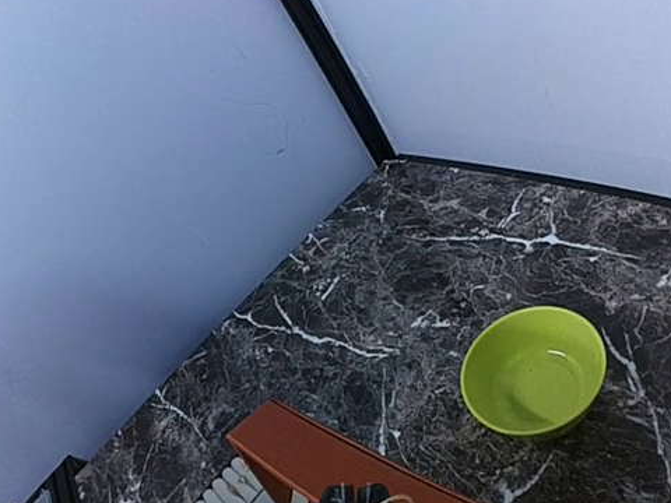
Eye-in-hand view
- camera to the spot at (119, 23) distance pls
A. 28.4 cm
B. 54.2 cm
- B
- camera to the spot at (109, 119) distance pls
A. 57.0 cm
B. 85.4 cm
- A
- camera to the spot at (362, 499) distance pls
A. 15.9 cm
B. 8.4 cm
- B
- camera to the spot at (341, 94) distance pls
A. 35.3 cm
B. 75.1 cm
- B
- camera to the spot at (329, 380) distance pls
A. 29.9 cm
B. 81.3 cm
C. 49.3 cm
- C
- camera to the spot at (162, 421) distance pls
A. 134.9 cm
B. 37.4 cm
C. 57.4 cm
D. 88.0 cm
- C
